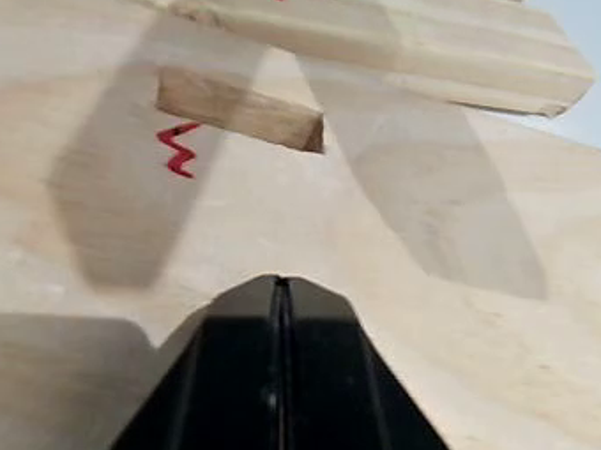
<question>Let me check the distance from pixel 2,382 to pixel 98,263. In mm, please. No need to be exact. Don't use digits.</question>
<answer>Twenty-six millimetres</answer>
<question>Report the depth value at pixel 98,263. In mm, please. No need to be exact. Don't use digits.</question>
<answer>Ninety-nine millimetres</answer>
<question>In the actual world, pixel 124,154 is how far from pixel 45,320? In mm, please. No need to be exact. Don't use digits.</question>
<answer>Thirty-eight millimetres</answer>
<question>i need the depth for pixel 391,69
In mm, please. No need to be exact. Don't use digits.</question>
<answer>One hundred seventy-four millimetres</answer>
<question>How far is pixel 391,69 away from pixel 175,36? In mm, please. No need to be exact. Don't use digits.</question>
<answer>Seventy-one millimetres</answer>
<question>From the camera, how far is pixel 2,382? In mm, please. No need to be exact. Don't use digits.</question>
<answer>Eighty-three millimetres</answer>
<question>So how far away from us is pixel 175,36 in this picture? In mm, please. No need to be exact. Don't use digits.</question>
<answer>One hundred thirty-seven millimetres</answer>
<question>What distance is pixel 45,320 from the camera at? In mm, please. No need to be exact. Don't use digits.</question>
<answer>Ninety-two millimetres</answer>
